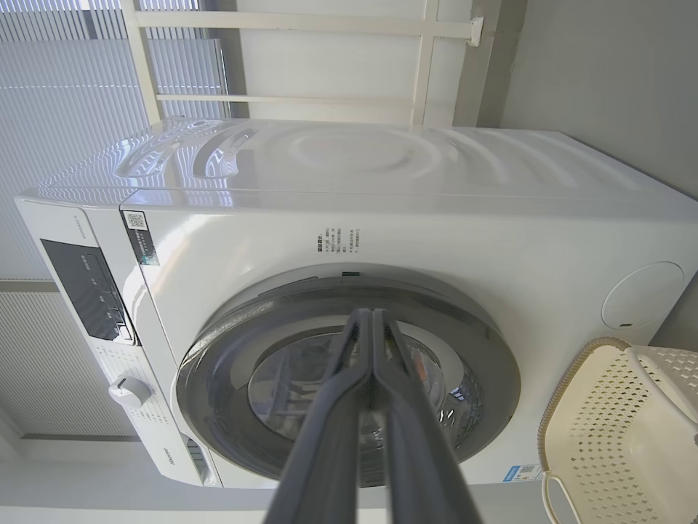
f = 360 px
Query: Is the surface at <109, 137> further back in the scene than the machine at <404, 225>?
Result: yep
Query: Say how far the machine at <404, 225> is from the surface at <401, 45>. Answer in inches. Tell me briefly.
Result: From the machine at <404, 225> to the surface at <401, 45> it is 32.3 in.
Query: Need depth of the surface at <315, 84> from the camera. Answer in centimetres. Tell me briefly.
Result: The z-distance from the camera to the surface at <315, 84> is 101.9 cm.
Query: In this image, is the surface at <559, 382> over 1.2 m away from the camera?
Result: nope
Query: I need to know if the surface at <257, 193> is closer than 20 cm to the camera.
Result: nope
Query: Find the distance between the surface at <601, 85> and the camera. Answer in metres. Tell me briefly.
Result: From where the picture was taken, the surface at <601, 85> is about 0.577 m away.
